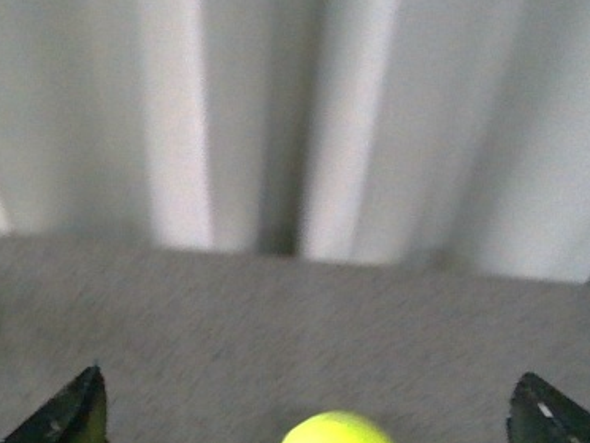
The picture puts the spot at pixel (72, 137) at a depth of 48 cm.
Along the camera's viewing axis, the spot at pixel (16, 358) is 41 cm out.
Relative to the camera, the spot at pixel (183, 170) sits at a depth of 46 cm.
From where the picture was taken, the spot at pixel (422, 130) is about 45 cm away.
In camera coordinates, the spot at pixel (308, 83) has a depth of 45 cm.
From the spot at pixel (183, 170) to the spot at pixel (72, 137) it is 9 cm.
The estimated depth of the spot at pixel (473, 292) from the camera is 49 cm.
